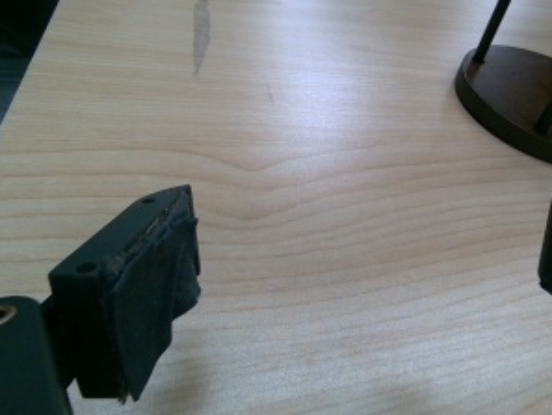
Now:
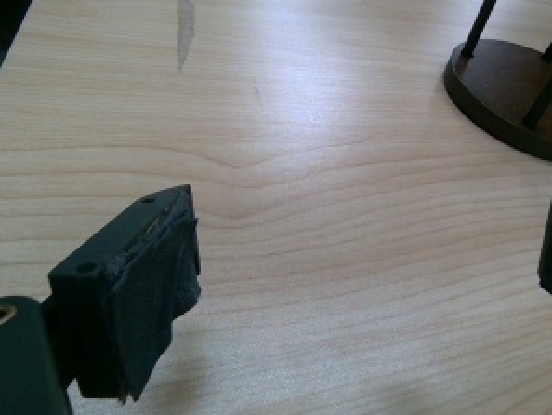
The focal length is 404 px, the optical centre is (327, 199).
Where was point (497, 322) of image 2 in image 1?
[507, 326]
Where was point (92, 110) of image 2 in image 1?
[111, 114]
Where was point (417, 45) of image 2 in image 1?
[428, 51]
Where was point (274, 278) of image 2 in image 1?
[286, 278]
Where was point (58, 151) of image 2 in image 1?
[79, 153]
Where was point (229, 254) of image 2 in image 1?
[242, 254]
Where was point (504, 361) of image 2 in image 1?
[514, 364]
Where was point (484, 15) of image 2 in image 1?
[495, 22]
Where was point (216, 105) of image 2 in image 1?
[230, 109]
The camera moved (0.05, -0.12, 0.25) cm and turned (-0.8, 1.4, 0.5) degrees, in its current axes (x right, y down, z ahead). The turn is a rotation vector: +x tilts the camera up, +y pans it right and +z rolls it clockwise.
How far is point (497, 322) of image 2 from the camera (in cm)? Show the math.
Match in image 1: (507, 326)
Lens distortion: small
With the camera's turn undone = (507, 326) rotated by (0.8, -1.4, -0.5) degrees = (496, 317)
Parallax in y = 317 - 322 = -5 px, too small to triangulate
Depth by eye ≈ 13.4 cm
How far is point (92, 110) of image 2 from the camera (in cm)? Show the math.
Match in image 1: (111, 114)
Lens distortion: small
With the camera's turn undone = (111, 114) rotated by (0.8, -1.4, -0.5) degrees = (97, 109)
Parallax in x = 97 - 92 = 5 px, too small to triangulate
Depth by eye ≈ 16.0 cm
